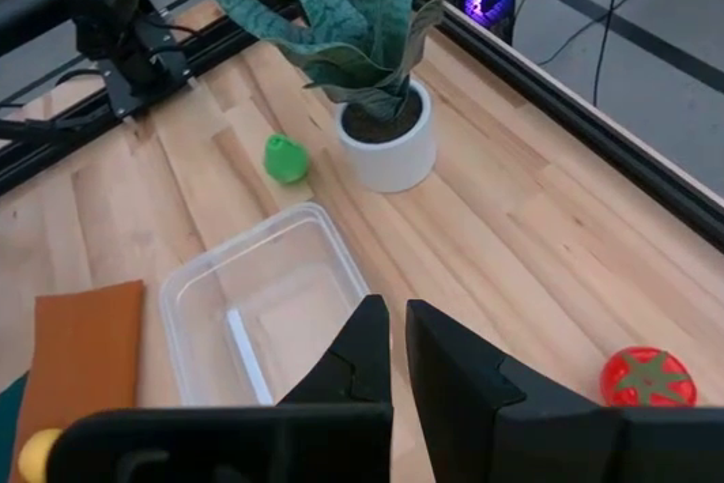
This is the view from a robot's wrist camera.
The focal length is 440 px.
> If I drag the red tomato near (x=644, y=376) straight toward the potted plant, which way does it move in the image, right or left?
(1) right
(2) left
(2) left
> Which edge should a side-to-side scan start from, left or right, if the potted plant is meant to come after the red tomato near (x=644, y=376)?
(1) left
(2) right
(2) right
